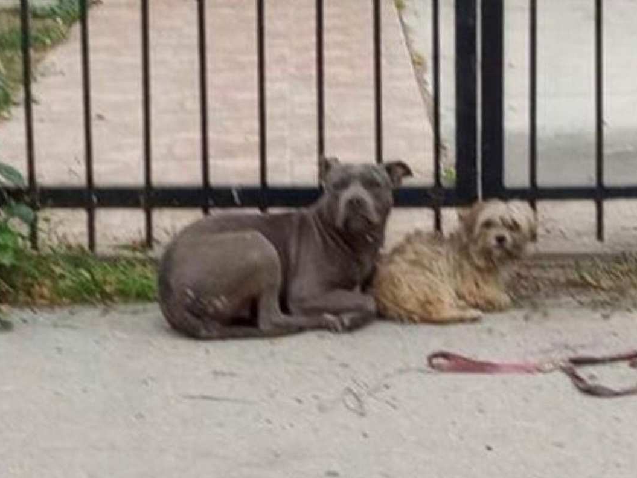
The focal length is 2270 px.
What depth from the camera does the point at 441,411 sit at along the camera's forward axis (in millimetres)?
6650

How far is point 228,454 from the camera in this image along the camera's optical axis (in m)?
6.28

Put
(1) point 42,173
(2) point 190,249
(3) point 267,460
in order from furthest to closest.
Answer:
(1) point 42,173 → (2) point 190,249 → (3) point 267,460

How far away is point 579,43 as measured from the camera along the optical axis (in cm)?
1297

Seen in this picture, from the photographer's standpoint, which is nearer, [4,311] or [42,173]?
[4,311]

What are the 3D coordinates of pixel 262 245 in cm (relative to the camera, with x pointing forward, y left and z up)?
(743, 18, -2)

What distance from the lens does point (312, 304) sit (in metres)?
7.50

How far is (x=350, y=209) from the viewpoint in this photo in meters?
7.40

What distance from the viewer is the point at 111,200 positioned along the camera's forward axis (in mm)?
8176

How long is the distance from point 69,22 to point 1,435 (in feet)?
23.8

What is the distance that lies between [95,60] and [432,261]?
516 cm

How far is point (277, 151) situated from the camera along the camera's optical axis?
10124 mm

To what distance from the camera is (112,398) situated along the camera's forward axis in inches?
268

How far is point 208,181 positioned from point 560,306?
1355 mm

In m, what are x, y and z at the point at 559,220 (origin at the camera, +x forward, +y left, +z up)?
(8.68, -0.92, 0.07)

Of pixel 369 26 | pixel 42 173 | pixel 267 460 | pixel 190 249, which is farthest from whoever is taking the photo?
pixel 369 26

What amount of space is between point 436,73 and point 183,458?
238 cm

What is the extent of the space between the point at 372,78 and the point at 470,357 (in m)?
4.70

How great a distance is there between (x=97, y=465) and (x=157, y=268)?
1781 millimetres

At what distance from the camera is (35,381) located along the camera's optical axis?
23.1 feet

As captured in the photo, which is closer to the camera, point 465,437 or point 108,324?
point 465,437

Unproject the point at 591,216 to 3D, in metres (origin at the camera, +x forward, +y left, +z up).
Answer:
(8.76, -1.05, 0.09)

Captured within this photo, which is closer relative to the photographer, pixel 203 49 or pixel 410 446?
pixel 410 446
